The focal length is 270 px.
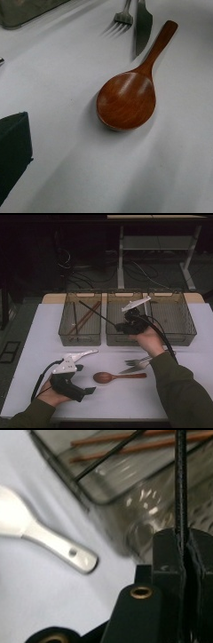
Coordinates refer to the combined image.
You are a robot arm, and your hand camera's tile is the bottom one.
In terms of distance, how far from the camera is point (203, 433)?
0.26m

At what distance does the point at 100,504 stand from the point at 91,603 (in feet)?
0.29

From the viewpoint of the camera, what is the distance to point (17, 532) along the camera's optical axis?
24.6 centimetres

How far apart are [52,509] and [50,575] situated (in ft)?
0.22

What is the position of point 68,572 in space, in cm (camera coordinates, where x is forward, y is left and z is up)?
(22.7, 3.0, -2.9)

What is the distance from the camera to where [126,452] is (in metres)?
0.28

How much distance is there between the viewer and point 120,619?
61 millimetres

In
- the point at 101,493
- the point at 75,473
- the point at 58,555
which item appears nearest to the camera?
the point at 58,555

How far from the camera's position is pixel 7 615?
222 mm

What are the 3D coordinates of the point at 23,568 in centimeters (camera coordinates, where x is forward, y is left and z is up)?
(23.9, 6.7, -2.6)

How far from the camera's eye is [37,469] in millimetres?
296

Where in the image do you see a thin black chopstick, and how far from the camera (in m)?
(180,456), 0.094 m

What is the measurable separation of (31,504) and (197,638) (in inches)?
9.02

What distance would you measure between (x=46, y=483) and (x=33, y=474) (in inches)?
0.81

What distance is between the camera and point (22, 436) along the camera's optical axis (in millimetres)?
329

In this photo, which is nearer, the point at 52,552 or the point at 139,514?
the point at 139,514

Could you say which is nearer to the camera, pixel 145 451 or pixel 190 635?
pixel 190 635

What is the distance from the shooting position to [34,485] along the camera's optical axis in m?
0.28
